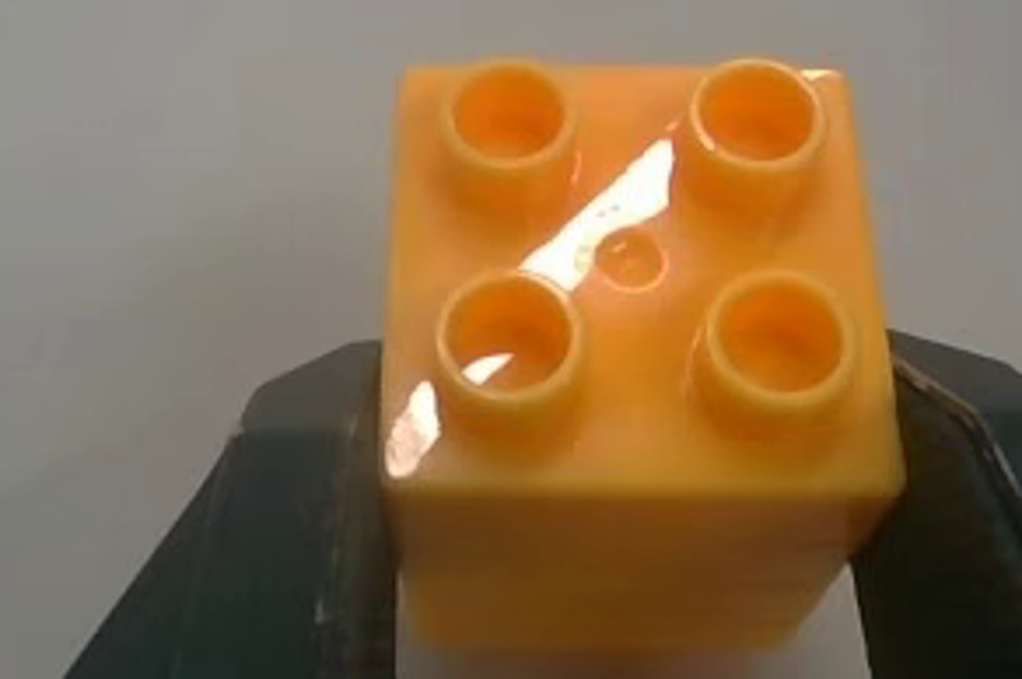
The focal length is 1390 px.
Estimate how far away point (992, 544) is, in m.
0.071
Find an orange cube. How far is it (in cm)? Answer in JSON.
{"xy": [645, 456], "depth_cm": 8.0}
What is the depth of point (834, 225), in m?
0.088
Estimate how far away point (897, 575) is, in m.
0.085
